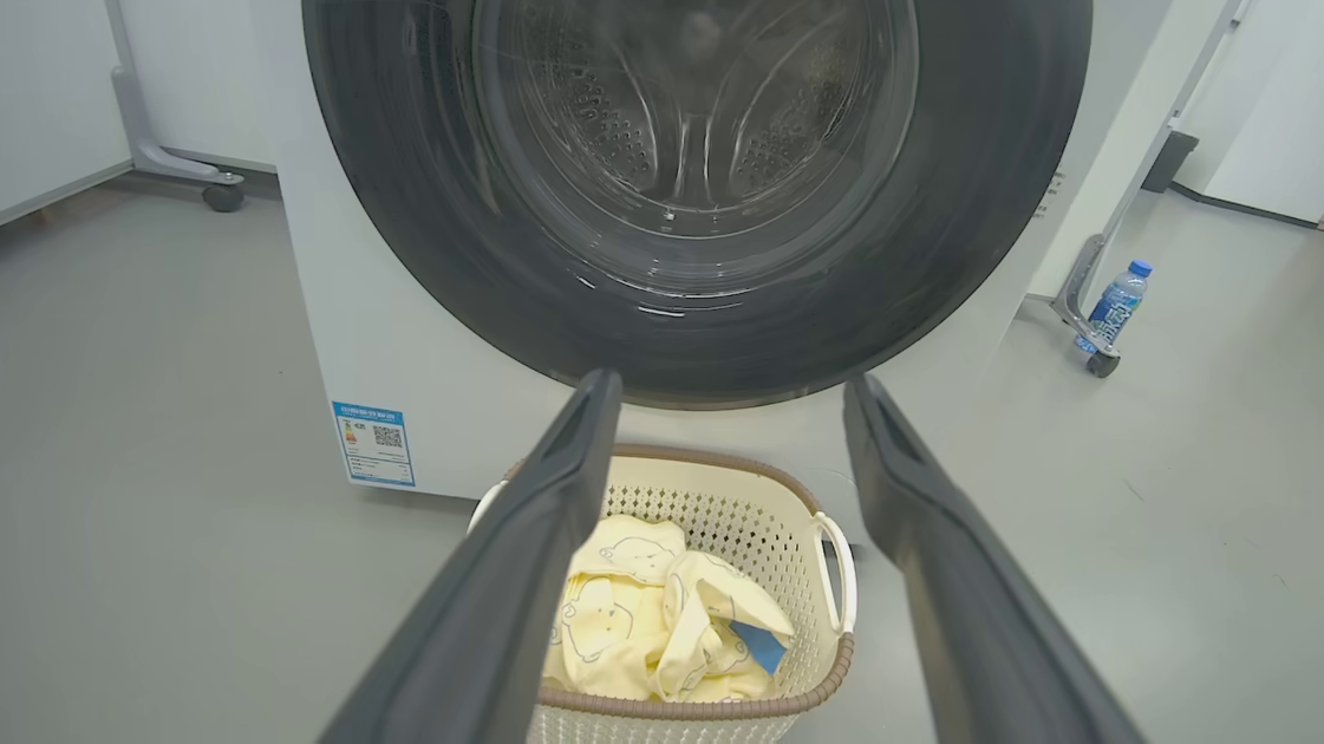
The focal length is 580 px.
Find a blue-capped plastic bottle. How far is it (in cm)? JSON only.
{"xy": [1121, 299], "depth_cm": 113.8}
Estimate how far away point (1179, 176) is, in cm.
278.1
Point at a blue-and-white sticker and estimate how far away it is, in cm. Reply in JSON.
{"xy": [370, 426], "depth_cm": 52.9}
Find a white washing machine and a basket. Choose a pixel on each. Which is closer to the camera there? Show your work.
White washing machine: pixel (674, 119), depth ≈ 45.0 cm
Basket: pixel (748, 515), depth ≈ 56.2 cm
Comparison: 45.0 < 56.2
Closer: white washing machine
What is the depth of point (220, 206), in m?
1.009
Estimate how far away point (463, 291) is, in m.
0.428
